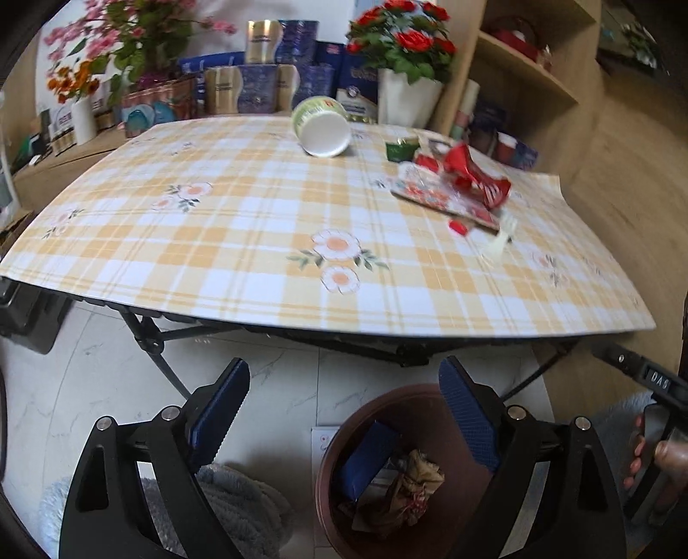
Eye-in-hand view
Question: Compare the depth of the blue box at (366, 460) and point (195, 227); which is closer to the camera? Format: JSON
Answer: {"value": "point (195, 227)"}

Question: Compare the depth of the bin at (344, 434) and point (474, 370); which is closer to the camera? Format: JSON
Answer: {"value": "bin at (344, 434)"}

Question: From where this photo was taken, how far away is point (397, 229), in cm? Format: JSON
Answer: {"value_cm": 24.5}

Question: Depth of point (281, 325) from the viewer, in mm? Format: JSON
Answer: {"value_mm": 155}

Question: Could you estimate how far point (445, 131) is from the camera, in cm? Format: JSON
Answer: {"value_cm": 57.0}

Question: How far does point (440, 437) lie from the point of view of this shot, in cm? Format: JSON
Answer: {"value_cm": 36.7}

